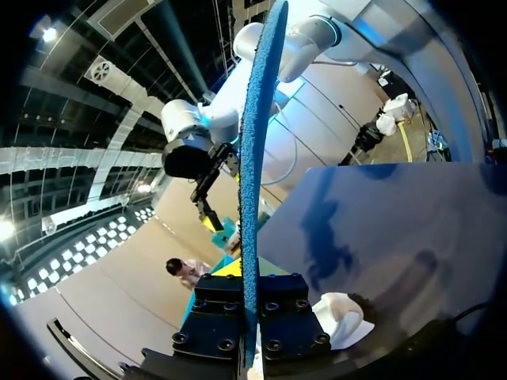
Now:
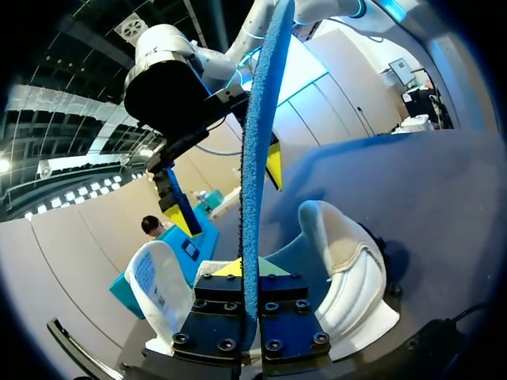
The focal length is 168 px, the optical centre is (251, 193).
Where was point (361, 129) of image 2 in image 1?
[346, 125]
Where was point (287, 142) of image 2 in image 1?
[282, 157]
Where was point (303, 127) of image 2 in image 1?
[292, 138]
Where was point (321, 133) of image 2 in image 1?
[311, 140]
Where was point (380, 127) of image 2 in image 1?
[364, 117]
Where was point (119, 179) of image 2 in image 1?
[123, 219]
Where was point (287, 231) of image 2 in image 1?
[309, 271]
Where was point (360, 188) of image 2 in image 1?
[356, 233]
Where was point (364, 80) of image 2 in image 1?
[339, 75]
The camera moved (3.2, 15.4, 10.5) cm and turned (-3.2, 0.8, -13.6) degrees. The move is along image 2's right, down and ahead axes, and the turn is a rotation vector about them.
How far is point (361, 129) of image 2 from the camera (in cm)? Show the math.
Match in image 1: (346, 125)
Lens distortion: too large to triangulate
Depth by eye ≈ 185.3 cm
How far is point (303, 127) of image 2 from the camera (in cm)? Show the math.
Match in image 1: (292, 138)
Lens distortion: too large to triangulate
Depth by eye ≈ 193.2 cm
